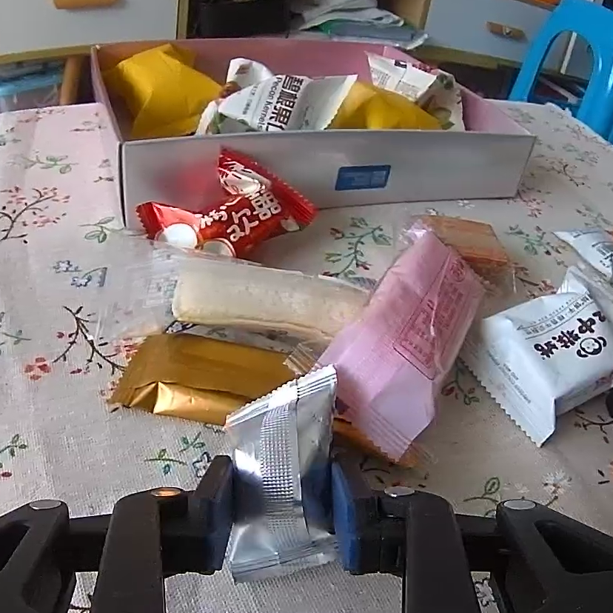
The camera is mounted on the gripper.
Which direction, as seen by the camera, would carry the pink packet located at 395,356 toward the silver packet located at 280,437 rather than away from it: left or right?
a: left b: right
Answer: a
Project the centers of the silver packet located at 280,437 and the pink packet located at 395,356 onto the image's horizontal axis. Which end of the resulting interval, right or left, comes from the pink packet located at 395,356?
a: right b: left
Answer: a
